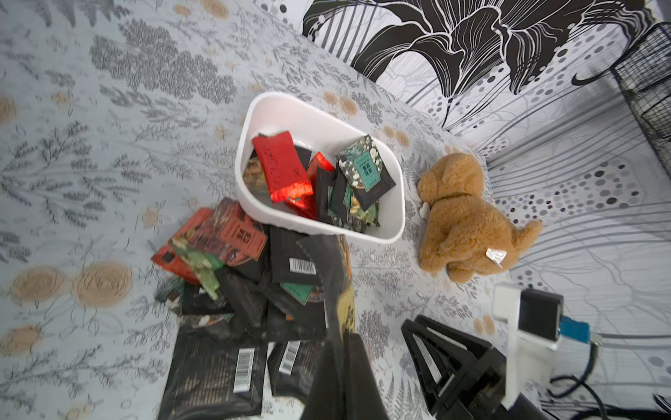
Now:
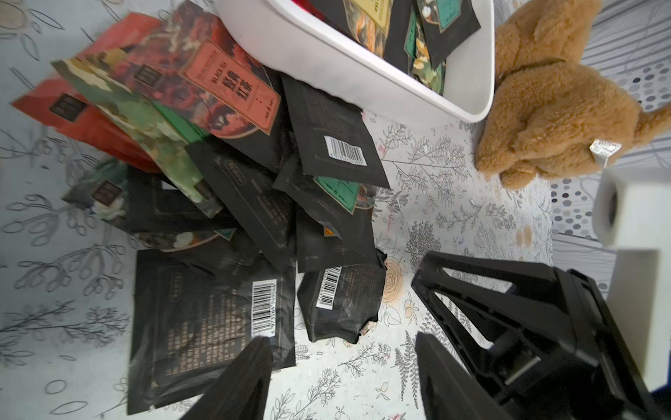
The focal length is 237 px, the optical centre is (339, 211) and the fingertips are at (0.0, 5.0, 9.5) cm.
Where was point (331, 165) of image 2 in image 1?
[290, 275]
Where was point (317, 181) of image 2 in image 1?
[282, 285]
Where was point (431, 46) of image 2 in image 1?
[361, 199]
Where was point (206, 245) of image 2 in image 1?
[215, 324]
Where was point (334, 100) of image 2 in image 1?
[301, 234]
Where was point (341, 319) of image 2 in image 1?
[300, 383]
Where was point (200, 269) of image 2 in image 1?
[209, 338]
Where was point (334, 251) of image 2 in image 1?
[292, 330]
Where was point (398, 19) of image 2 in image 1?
[339, 188]
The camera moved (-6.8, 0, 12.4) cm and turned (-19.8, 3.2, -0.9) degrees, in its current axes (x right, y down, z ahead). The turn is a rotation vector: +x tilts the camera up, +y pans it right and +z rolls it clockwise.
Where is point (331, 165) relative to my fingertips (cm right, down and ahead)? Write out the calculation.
In image 1: (290, 275)
Lens distortion: small
Corrected for the turn = (290, 275) rotated by (19.8, -3.2, 0.9) degrees = (277, 191)
Disparity in x = 277 - 331 = -54 px
Pixels from centre = 277 - 339 = -62 px
Depth = (focal length * move right - pixels from centre * move ahead) / disparity = (237 * (-6.8) - (-62) * 12.4) / (-54) = (-1611.6 - (-768.8)) / (-54) = -842.8 / (-54) = 15.6 cm
Right of the camera = (x - centre x) * depth / focal length = (331 - 339) * 15.6 / 237 = -0.5 cm
Down from the camera = (y - centre y) * depth / focal length = (165 - 211) * 15.6 / 237 = -3.0 cm
From the fingertips = (right, down, depth) - fingertips = (-0.5, -3.0, 15.6) - (0.0, 5.0, 9.5) = (-0.5, -8.0, 6.1) cm
Would the fingertips close on that exact spot? no
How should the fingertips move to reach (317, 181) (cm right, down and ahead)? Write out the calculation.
In image 1: (282, 285)
Lens distortion: small
Corrected for the turn = (282, 285) rotated by (19.8, -3.2, 0.9) degrees = (270, 200)
Disparity in x = 270 - 317 = -47 px
Pixels from centre = 270 - 339 = -69 px
Depth = (focal length * move right - pixels from centre * move ahead) / disparity = (237 * (-6.8) - (-69) * 12.4) / (-47) = (-1611.6 - (-855.6)) / (-47) = -756 / (-47) = 16.1 cm
Right of the camera = (x - centre x) * depth / focal length = (317 - 339) * 16.1 / 237 = -1.5 cm
Down from the camera = (y - centre y) * depth / focal length = (181 - 211) * 16.1 / 237 = -2.0 cm
From the fingertips = (right, down, depth) - fingertips = (-1.5, -2.0, 16.1) - (0.0, 5.0, 9.5) = (-1.5, -7.0, 6.6) cm
Would the fingertips close on that exact spot? no
